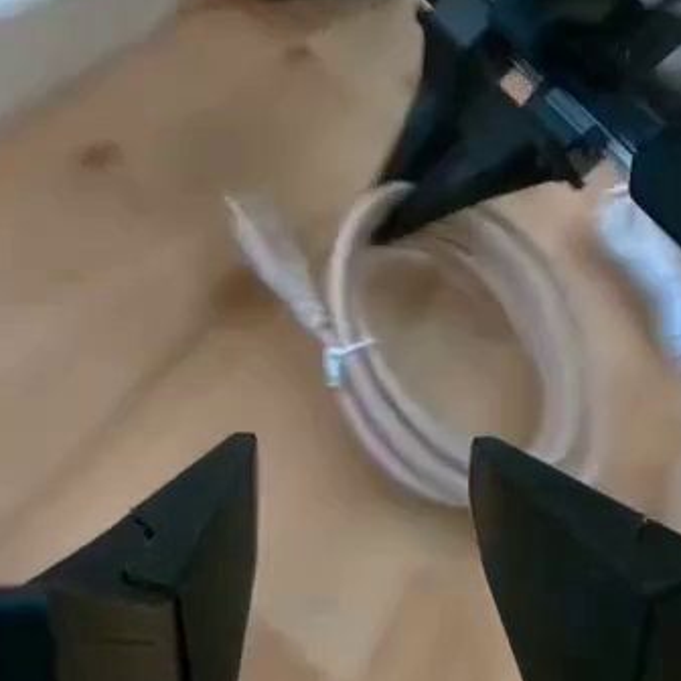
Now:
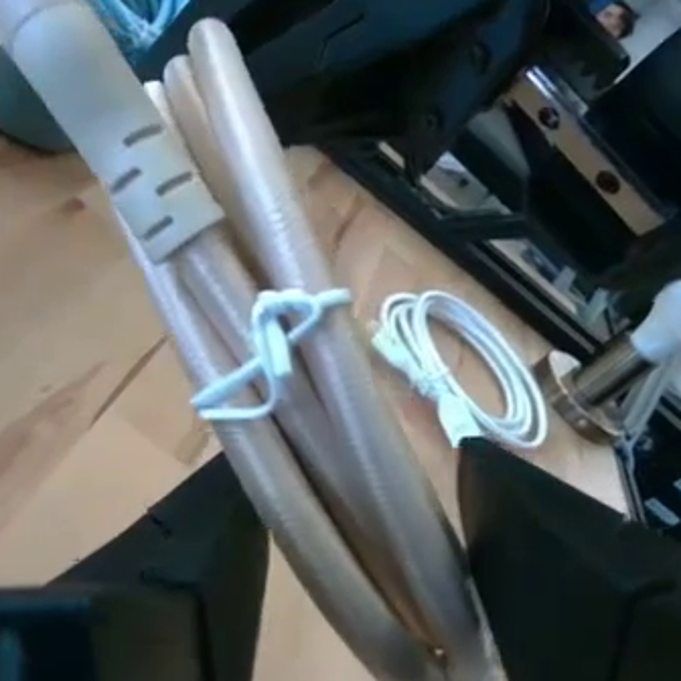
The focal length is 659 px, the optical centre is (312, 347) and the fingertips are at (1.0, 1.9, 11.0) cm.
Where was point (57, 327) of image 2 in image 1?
[283, 175]
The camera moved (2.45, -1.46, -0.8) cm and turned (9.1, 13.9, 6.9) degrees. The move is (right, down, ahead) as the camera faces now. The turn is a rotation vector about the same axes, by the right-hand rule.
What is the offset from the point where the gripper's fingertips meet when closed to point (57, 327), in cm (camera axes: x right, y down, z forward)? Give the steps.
Same point in image 1: (283, 175)
Lens distortion: small
Without the rotation = (283, 175) rotated by (-9.1, -13.9, -6.9) degrees = (106, 293)
Parallax in x = 106 - 57 = 49 px
Pixels from centre = 106 - 312 = -206 px
Depth = (focal length × move right - pixels from centre × move ahead) / parallax = (659 × 2.45 - (-206) × (-0.8)) / 49 = (1614.55 - 164.8) / 49 = 1449.75 / 49 = 29.6 cm
Right of the camera = (x - centre x) × depth / focal length = (57 - 312) × 29.6 / 659 = -11.5 cm
Down from the camera = (y - centre y) × depth / focal length = (327 - 347) × 29.6 / 659 = -0.9 cm
From the fingertips = (right, down, depth) - fingertips = (-11.5, -0.9, 29.6) - (1.0, 1.9, 11.0) = (-12.5, -2.8, 18.6) cm
Between the fingers? no
